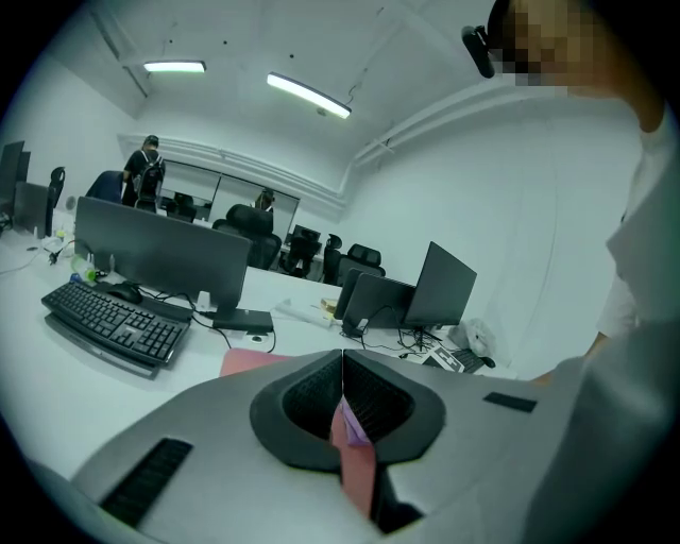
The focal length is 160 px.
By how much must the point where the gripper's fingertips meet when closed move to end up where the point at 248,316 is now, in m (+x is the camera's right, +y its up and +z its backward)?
(-0.306, -0.092, -0.356)

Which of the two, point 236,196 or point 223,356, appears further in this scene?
point 236,196

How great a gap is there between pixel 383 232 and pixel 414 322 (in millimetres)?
1797

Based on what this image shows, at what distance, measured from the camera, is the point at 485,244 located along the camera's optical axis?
1022mm

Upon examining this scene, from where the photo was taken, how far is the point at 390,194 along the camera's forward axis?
2.273 m

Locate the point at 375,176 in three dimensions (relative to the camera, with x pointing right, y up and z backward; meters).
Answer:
(0.665, 1.805, -2.777)

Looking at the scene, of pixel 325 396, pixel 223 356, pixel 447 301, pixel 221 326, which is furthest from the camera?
pixel 447 301

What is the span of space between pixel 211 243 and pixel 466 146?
2320mm

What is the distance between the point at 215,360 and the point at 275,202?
3554 millimetres

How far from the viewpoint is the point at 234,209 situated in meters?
0.994

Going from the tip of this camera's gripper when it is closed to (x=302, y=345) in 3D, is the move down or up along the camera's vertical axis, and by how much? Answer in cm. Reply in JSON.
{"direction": "down", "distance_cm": 18.0}

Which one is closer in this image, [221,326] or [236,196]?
[221,326]

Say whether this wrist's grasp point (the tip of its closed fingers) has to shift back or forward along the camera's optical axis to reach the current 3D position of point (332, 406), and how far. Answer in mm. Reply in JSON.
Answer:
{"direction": "back", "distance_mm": 23}

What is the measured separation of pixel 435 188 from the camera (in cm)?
156.1

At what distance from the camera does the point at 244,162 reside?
7.668 feet

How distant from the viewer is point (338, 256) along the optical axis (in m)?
1.916

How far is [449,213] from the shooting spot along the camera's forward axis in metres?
1.358

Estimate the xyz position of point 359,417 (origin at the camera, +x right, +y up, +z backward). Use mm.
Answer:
(12, -95, -83)

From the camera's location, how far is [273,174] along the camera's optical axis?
2700 millimetres

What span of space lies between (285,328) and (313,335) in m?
0.104

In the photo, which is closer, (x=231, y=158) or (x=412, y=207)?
(x=412, y=207)

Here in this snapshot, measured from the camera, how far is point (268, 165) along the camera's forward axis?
237.5 centimetres

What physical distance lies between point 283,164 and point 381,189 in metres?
1.914

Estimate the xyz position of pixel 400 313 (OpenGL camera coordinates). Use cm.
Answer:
(29.8, -21.6, -76.7)

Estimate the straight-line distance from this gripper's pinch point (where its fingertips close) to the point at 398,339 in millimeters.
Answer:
711

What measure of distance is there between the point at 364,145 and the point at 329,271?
2736 mm

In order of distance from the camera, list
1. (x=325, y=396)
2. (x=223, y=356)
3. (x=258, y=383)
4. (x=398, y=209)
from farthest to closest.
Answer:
(x=398, y=209), (x=223, y=356), (x=325, y=396), (x=258, y=383)
